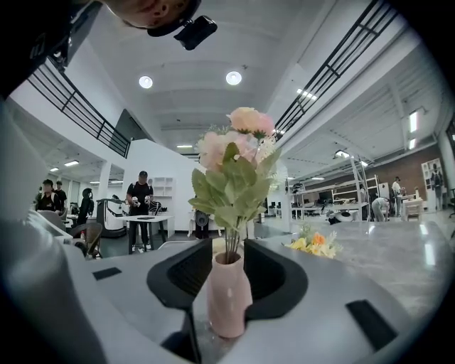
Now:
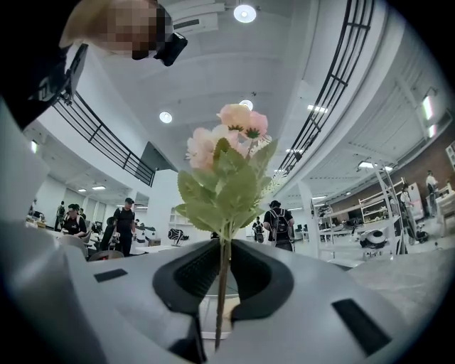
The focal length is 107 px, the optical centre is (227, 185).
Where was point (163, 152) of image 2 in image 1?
[139, 120]
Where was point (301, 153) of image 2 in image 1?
[282, 134]
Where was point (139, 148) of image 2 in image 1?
[114, 116]
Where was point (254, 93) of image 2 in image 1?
[245, 66]
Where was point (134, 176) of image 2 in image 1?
[108, 147]
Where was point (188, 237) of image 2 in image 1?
[166, 209]
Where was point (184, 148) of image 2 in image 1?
[163, 117]
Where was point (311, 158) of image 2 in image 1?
[290, 139]
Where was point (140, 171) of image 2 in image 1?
[114, 141]
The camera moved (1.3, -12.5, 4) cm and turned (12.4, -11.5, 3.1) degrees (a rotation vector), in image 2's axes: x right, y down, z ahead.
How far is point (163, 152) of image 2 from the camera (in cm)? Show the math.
Same point in image 1: (139, 120)
Lens distortion: too large to triangulate
Estimated depth ≈ 502.6 cm
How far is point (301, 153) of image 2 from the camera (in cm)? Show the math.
Same point in image 1: (282, 134)
Lens distortion: too large to triangulate
Estimated depth ≈ 289.1 cm
